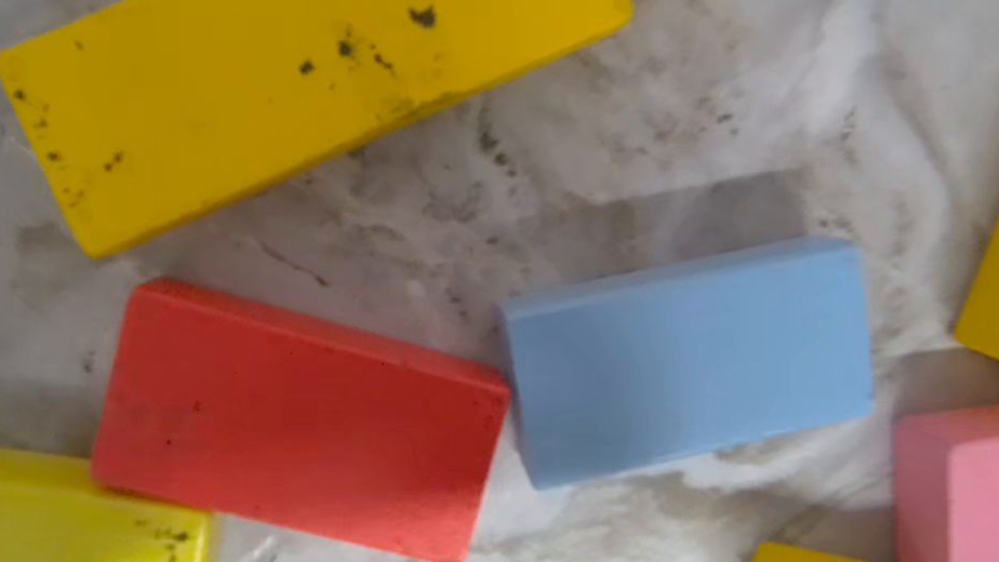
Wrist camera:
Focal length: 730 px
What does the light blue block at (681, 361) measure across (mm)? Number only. 31
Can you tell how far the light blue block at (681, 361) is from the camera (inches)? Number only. 4.8
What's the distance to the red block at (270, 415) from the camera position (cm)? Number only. 11.6
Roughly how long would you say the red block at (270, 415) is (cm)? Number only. 6.0
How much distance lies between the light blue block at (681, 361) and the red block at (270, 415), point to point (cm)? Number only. 6.8
